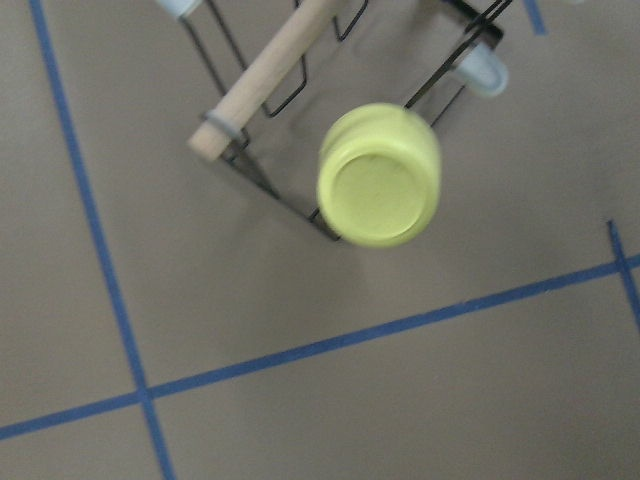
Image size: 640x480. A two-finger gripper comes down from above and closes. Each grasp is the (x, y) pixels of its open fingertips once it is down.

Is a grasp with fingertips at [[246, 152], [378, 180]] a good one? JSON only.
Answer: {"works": false, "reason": "finger_hits_object"}

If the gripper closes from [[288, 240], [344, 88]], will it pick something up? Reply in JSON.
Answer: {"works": false, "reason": "slips"}

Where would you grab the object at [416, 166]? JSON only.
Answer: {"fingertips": [[304, 152], [451, 183]]}

